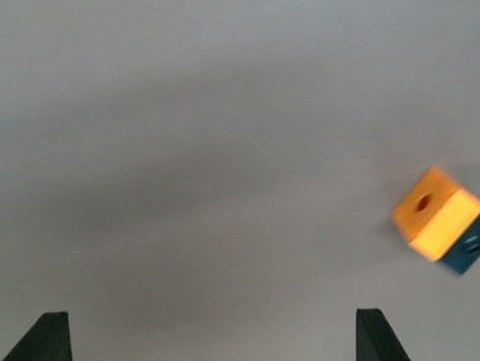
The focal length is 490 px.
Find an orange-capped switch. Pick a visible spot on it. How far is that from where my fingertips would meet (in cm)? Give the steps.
Where the fingertips would meet: at (213, 317), depth ≈ 16.4 cm
Orange-capped switch: at (445, 223), depth ≈ 47.2 cm
Ahead = object depth − fingertip depth = 47.2 − 16.4 = 30.8 cm
Right of the fingertips ≈ 20.5 cm
Down from the fingertips ≈ 2.1 cm
Straight-line distance = √(ahead² + right² + down²) = √(30.8² + 20.5² + 2.1²) = 37.1 cm
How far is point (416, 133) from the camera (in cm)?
52.6
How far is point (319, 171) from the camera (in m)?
0.539
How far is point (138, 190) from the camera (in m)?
0.549
